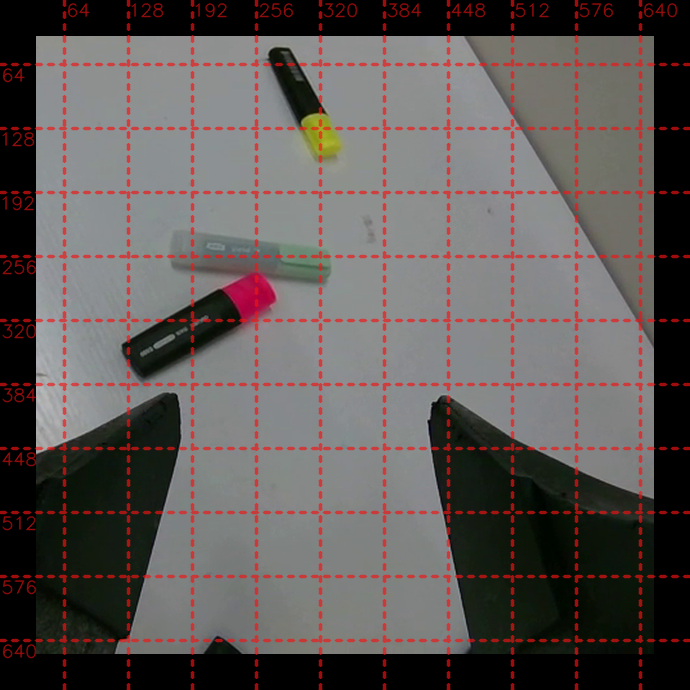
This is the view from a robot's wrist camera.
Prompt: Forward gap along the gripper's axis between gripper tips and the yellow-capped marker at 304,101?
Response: Approximately 346 millimetres.

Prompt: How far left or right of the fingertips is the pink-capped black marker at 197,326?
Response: 73 millimetres to the left, approximately.

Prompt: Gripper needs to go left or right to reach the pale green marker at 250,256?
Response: Left for the pale green marker at 250,256.

